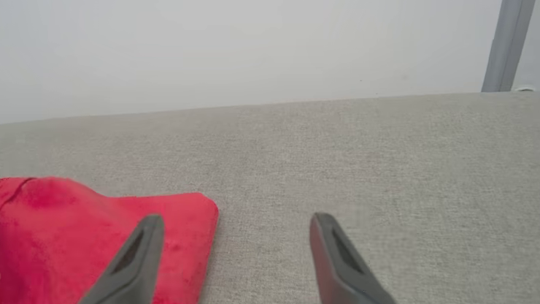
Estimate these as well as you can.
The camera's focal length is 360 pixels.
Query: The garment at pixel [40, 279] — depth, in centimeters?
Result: It's roughly 20.3 centimeters from the lens.
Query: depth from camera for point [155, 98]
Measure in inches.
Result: Maybe 25.8 inches.
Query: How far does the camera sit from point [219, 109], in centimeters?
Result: Maybe 45.0 centimeters.
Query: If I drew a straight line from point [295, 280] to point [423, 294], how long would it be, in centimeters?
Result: 7.5 centimeters
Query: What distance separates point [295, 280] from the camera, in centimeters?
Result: Close to 23.5 centimeters.
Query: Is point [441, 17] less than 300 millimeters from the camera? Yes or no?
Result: no
